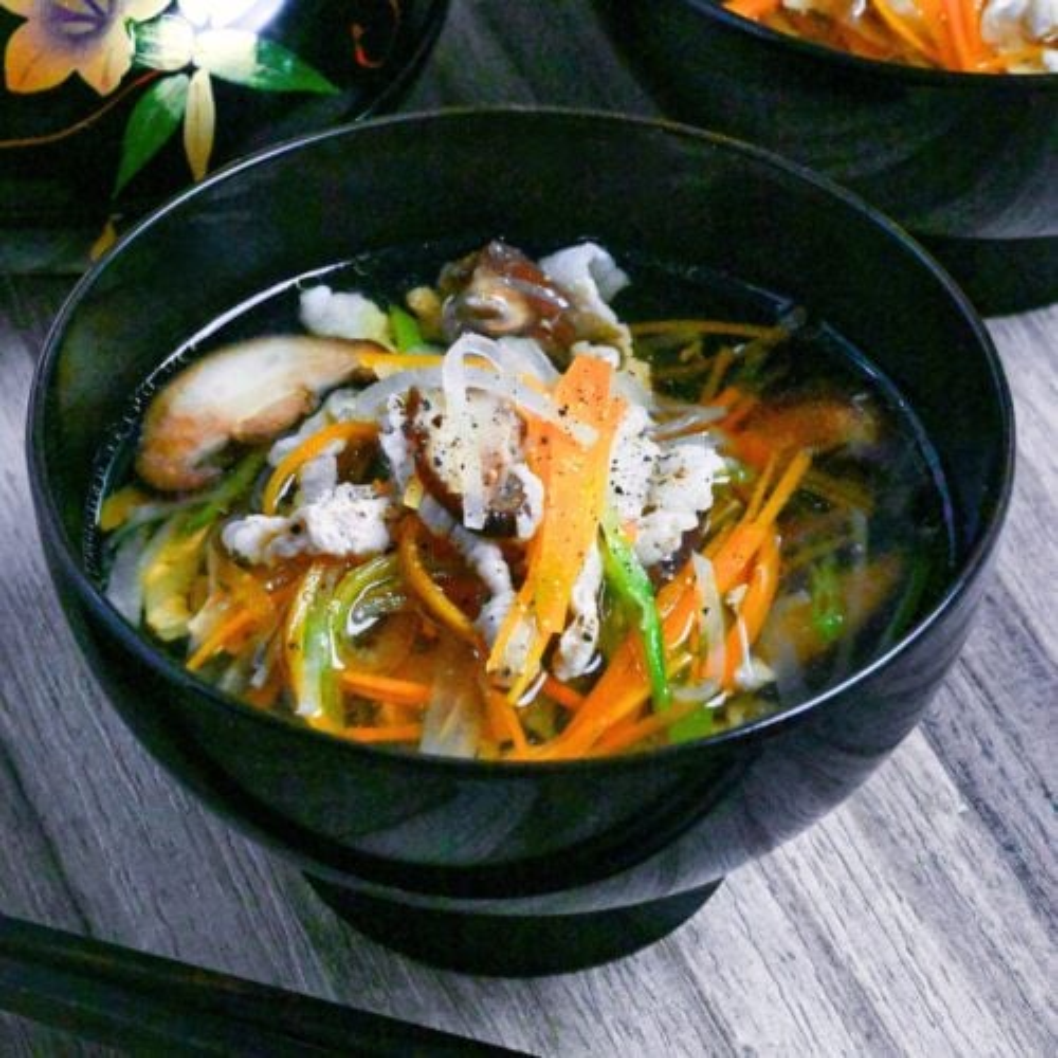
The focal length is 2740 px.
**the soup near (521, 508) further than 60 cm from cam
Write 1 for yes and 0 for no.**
0

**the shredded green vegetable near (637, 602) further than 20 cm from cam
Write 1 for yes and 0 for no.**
1

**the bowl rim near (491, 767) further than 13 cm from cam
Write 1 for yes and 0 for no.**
1

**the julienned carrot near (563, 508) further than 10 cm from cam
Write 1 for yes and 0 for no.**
1

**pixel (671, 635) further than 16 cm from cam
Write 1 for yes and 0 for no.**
1

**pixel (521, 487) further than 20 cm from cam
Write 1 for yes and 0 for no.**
1

